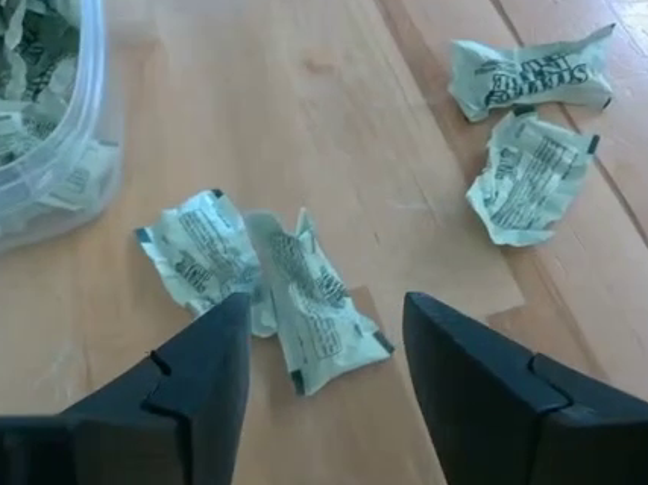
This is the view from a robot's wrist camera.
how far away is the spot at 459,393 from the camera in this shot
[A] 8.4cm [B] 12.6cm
A
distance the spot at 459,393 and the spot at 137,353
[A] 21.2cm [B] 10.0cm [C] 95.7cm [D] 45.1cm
B
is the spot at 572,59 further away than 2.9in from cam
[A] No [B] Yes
B
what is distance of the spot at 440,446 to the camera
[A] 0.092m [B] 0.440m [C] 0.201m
A
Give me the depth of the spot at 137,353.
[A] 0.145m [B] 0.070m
A
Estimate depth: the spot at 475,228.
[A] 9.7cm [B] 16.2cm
B
